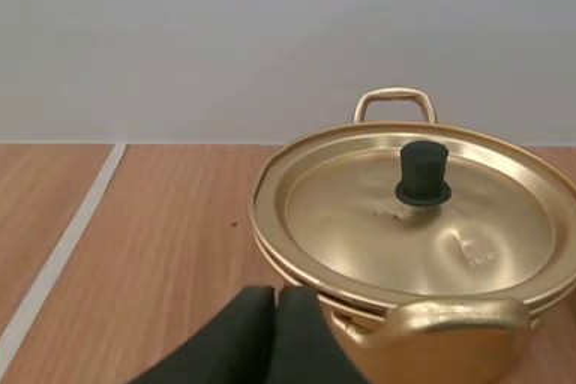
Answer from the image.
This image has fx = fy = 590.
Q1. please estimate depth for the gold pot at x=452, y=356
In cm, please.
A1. 22.4 cm.

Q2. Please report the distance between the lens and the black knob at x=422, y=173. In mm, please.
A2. 276 mm.

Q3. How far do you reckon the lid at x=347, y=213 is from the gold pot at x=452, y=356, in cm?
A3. 8.4 cm.

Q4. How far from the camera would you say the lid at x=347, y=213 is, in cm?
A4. 27.8 cm.

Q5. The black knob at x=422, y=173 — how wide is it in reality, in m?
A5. 0.021 m.

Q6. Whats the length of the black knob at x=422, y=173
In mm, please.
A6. 33 mm.

